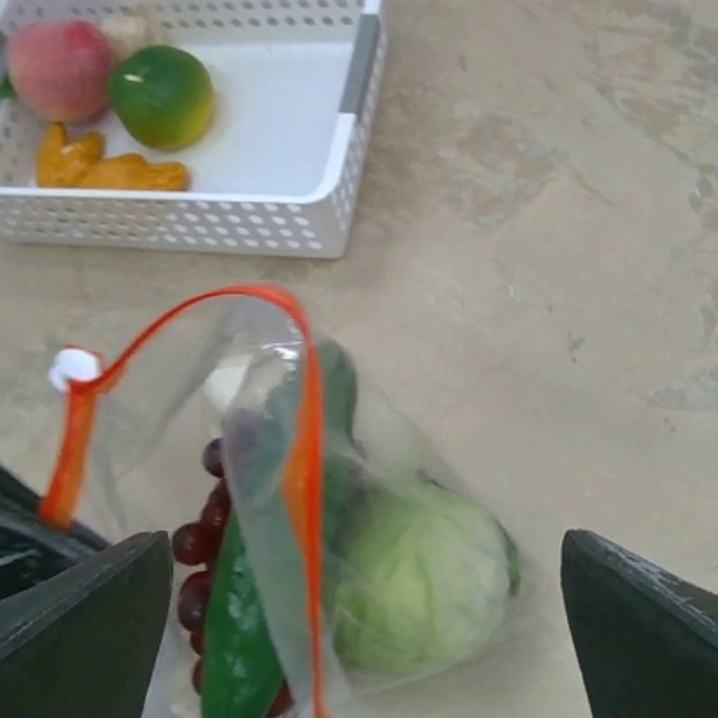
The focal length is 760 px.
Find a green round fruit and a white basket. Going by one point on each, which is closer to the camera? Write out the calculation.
Green round fruit: pixel (160, 91), depth: about 53.4 cm
White basket: pixel (316, 228), depth: about 47.7 cm
Depths: 47.7 < 53.4
Answer: white basket
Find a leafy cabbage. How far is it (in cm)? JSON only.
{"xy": [414, 578], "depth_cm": 33.4}
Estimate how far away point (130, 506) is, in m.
0.478
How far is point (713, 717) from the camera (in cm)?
8.0
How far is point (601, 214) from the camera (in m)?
0.492
